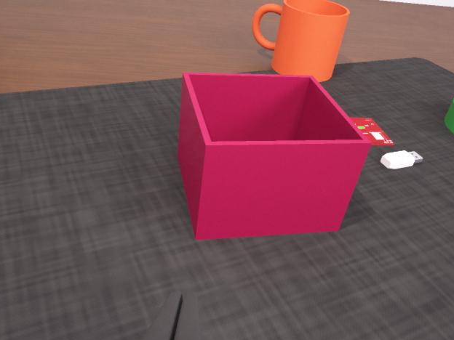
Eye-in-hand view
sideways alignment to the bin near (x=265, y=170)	Right: 39 millimeters
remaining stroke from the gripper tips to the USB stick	252 millimeters
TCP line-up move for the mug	Right: 107 millimeters; up: 107 millimeters
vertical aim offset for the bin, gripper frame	Up: 14 millimeters
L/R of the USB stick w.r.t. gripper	Right
